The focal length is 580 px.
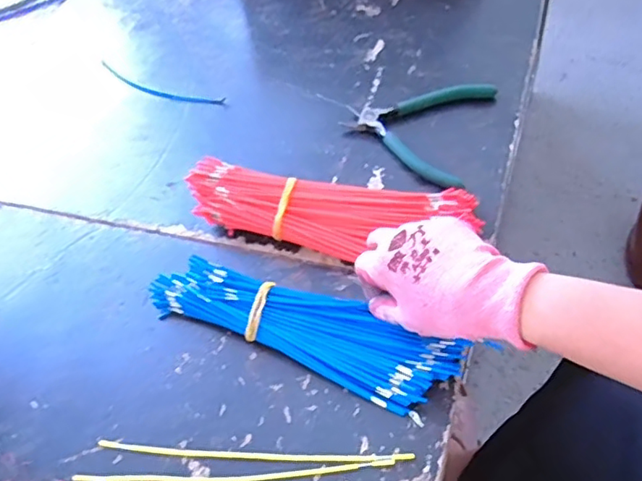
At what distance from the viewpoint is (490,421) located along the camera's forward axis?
0.92 metres

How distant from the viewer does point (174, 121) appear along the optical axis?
639 millimetres

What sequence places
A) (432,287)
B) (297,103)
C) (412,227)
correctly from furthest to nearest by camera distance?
(297,103) → (412,227) → (432,287)

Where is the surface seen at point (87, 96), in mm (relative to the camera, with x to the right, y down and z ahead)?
(-253, -152, 691)

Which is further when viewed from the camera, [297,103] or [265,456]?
[297,103]

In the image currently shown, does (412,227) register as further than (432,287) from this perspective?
Yes

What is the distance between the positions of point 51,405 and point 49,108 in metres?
0.36

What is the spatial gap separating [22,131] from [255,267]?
331 millimetres

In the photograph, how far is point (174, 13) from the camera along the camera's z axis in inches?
30.28

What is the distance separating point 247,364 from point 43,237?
0.803 feet

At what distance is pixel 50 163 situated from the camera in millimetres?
624

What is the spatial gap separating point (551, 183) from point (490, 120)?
2.363 ft

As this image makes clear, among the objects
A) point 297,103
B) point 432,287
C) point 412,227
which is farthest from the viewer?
point 297,103

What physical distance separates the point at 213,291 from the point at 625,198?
3.319 ft

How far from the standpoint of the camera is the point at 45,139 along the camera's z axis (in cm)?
65.1

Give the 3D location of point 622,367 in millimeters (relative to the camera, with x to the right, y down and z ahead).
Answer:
(173, 73, 313)

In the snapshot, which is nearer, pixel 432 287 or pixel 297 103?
pixel 432 287

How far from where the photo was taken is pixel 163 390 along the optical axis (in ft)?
1.46

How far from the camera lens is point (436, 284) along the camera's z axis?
0.36m

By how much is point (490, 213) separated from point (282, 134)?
0.734 ft

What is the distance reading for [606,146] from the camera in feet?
4.14

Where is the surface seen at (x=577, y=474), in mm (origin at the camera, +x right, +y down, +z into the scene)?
(234, 213, 487)

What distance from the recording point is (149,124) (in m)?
0.64
